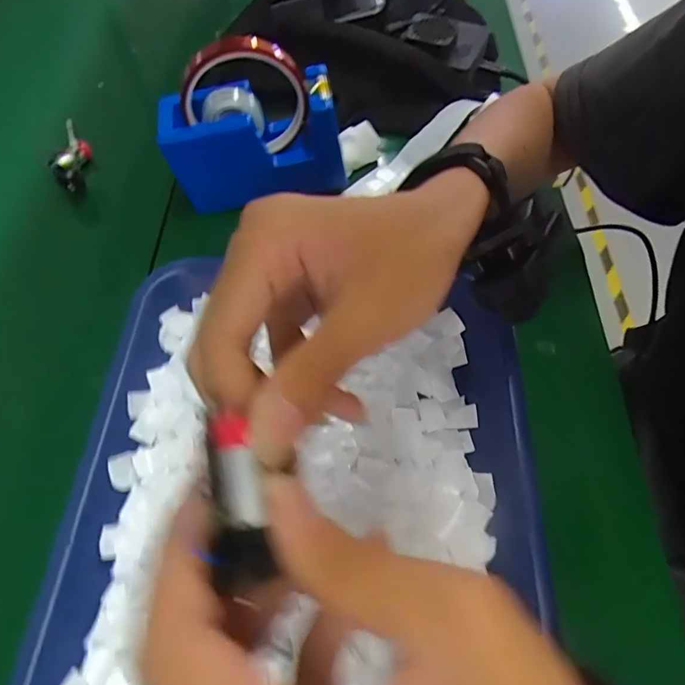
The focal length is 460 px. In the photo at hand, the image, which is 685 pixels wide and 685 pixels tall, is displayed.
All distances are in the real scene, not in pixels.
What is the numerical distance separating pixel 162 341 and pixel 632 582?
1.342 feet

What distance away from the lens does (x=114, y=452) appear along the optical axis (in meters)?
0.267

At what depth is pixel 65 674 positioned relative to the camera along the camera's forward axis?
0.224 m

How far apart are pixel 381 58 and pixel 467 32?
8.8 centimetres

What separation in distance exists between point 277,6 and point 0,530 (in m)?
0.617

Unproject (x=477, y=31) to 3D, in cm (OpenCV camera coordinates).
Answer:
(12.8, -29.7, 43.9)

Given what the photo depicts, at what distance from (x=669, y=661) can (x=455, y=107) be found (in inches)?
18.40

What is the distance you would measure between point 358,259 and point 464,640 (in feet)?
0.363

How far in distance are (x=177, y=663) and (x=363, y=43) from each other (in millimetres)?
475

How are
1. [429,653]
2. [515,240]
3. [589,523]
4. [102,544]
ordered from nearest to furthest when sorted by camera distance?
[429,653] < [515,240] < [102,544] < [589,523]

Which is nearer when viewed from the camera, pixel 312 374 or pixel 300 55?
pixel 312 374

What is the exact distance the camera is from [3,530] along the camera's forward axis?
0.488 meters

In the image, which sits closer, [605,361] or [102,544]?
[102,544]

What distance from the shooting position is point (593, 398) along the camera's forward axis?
1.351 ft

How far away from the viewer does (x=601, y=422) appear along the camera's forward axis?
0.410 meters

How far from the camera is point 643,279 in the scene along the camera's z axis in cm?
40.8

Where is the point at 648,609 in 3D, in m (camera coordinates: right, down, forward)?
(0.235, 0.205, 0.353)

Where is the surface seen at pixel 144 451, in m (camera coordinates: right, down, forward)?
(-0.119, 0.066, 0.276)

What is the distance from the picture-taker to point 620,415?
0.404 metres

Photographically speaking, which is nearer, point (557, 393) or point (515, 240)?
point (515, 240)

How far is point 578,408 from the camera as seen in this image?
41.6 centimetres

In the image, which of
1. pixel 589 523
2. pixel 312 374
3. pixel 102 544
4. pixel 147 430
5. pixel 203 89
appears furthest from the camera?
pixel 589 523

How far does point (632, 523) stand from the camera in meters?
0.384
